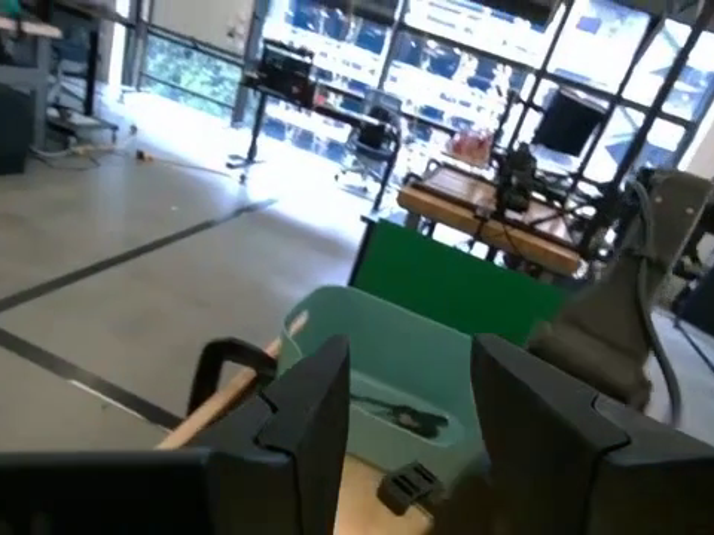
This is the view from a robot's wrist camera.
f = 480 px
estimated depth of the surface at (635, 39):
12.9 feet.
estimated depth of the surface at (229, 277):
8.7 feet.
estimated depth of the surface at (299, 88):
14.2 feet.
estimated depth of the surface at (429, 329):
2.1 feet.
estimated depth of the surface at (345, 237):
12.5 feet.
estimated depth of the surface at (516, 207):
6.9 feet.
Euclidean the surface at (345, 237)–the surface at (516, 207):
6.1 feet.
